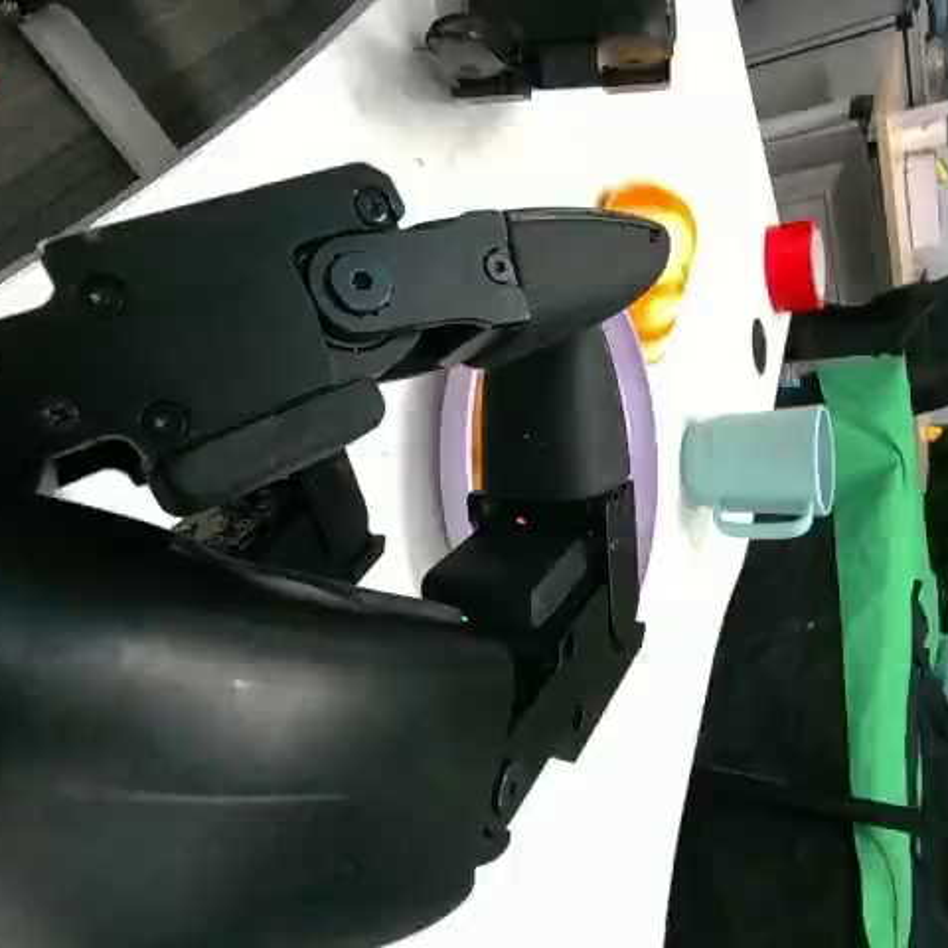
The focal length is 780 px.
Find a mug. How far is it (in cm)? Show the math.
Position in the image: (767, 463)
Edge pixels: (682, 473), (834, 473)
Span in the image = 834 - 682 = 152 px
Real span ≈ 11.1 cm
Depth = focal length * real span / span in the image = 780 * 11.1 / 152 = 57.0 cm
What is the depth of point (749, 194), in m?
0.739
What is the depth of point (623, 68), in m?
0.295
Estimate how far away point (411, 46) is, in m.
0.298
